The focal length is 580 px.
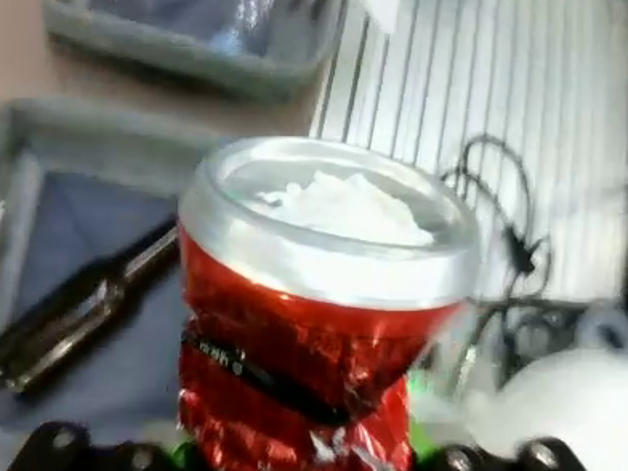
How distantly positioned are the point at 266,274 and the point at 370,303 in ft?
0.062

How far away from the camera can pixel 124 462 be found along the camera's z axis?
10.2 centimetres

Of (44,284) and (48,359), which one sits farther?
(44,284)

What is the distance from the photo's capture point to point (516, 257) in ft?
2.310

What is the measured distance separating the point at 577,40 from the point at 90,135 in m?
0.708

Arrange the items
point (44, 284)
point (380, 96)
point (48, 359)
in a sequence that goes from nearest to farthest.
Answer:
point (48, 359)
point (44, 284)
point (380, 96)

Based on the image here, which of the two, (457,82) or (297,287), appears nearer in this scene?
(297,287)

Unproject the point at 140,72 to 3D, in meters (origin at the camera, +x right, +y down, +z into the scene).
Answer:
(-0.146, -0.139, 0.467)

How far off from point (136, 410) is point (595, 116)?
0.715 m

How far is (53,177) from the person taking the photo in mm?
435

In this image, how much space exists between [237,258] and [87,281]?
12.95 inches

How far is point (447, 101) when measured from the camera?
2.290ft

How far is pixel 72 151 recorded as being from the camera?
1.408 feet

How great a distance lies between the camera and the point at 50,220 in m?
0.433

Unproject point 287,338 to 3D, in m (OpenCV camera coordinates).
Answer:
(-0.005, 0.019, 0.105)

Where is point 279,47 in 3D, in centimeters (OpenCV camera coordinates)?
(-2.7, -15.8, 47.1)

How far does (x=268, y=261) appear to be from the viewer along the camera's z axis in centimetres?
10.1

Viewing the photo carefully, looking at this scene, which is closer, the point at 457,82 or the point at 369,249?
the point at 369,249

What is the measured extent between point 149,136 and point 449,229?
0.308 metres

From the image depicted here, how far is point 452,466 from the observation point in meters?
0.105

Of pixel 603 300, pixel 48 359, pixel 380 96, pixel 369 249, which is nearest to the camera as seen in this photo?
pixel 369 249

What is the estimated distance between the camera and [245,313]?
106 millimetres

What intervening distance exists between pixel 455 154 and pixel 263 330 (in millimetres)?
628
